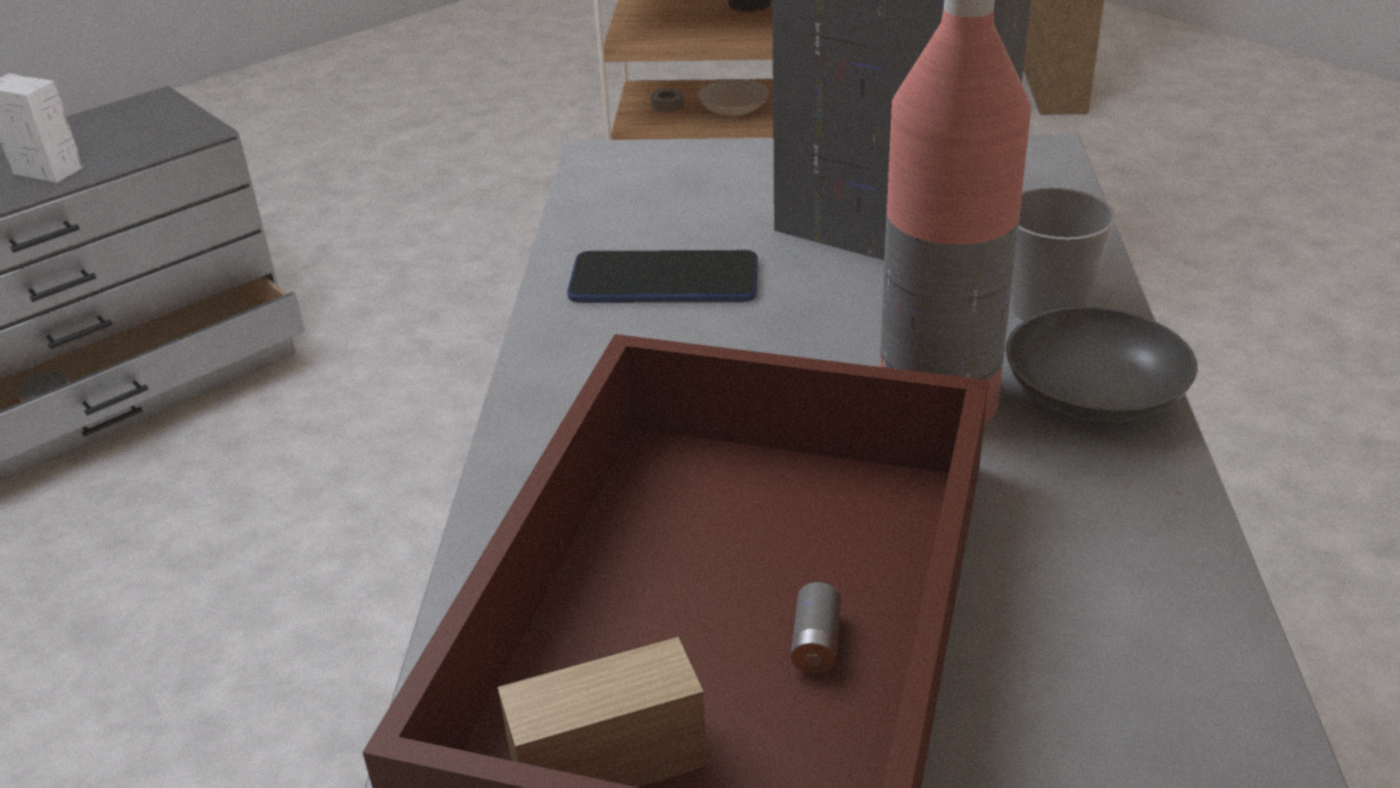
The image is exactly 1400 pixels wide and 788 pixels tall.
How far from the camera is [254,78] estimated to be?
12.486 ft

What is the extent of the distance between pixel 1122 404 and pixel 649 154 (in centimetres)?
57.6

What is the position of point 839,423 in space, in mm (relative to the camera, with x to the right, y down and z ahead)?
(96, 20, 921)

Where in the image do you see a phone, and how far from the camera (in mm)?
(664,276), 1139 mm

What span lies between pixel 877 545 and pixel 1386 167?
2744mm

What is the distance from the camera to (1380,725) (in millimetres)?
1796

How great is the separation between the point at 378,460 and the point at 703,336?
1.40 metres

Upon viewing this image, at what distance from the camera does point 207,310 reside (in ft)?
8.49

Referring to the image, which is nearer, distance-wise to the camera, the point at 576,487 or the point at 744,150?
the point at 576,487

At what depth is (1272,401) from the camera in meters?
2.39

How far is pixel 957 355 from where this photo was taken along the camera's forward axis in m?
0.92

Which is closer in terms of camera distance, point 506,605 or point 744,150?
point 506,605

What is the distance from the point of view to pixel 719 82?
236.2 centimetres

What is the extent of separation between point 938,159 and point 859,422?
0.614ft

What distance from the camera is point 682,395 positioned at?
37.21 inches

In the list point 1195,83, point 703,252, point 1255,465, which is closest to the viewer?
point 703,252

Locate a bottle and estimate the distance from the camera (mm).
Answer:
(954,203), 854 mm

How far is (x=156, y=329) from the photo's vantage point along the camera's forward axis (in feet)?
8.33

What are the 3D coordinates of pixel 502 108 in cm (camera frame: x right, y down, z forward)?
(-52.4, -75.8, 356.7)
